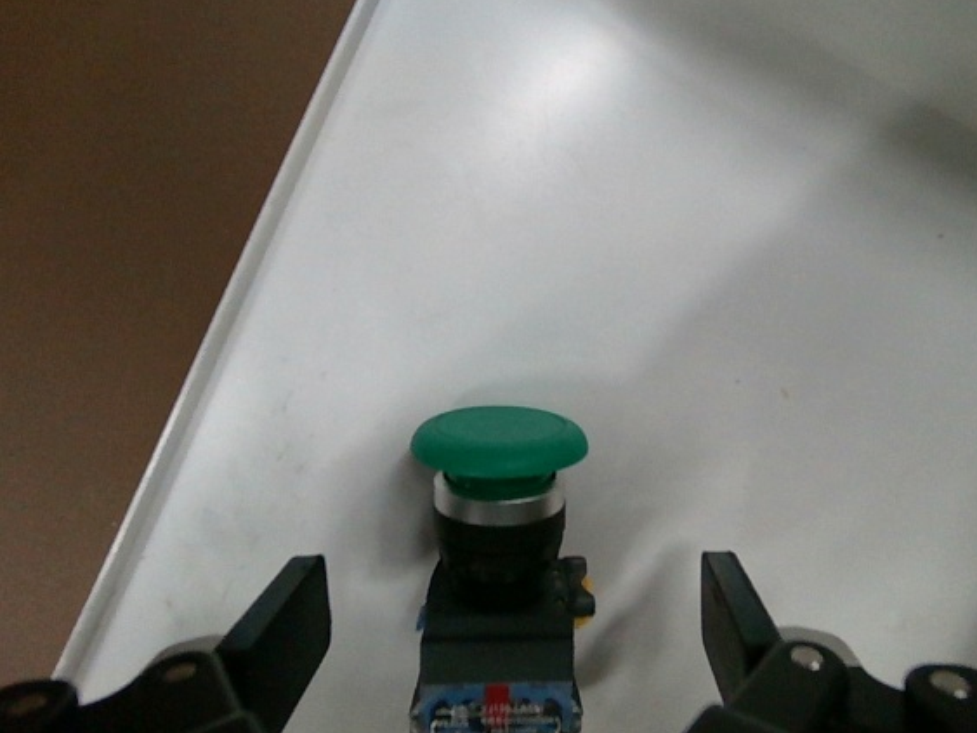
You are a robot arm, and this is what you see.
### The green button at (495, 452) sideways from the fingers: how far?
0.2 centimeters to the left.

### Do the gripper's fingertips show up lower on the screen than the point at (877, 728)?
No.

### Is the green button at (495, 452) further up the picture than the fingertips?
Yes.

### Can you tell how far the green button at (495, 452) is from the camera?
13.3 centimeters.

